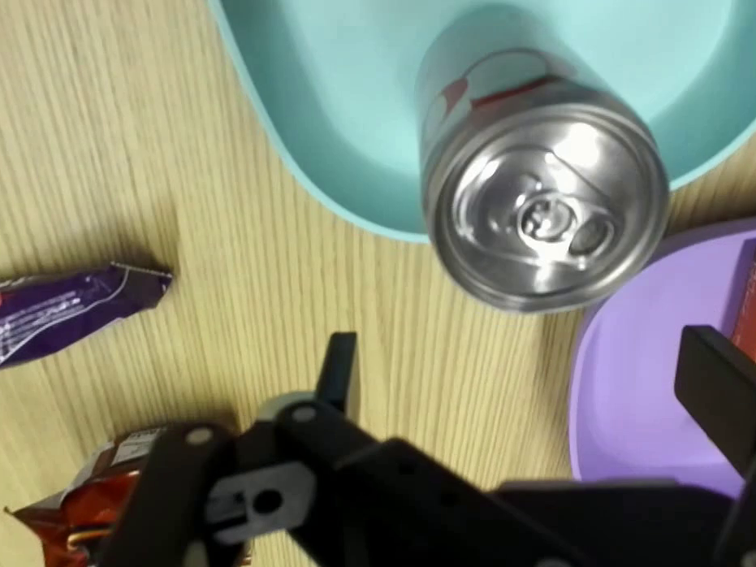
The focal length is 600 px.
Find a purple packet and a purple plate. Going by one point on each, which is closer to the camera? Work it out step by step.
Purple packet: pixel (10, 322), depth ≈ 24.0 cm
Purple plate: pixel (634, 433), depth ≈ 33.0 cm
Comparison: 24.0 < 33.0
Closer: purple packet
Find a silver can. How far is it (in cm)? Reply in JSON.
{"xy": [544, 173], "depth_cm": 12.9}
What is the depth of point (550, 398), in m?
0.318
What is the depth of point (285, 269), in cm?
27.4
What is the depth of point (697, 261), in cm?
26.9
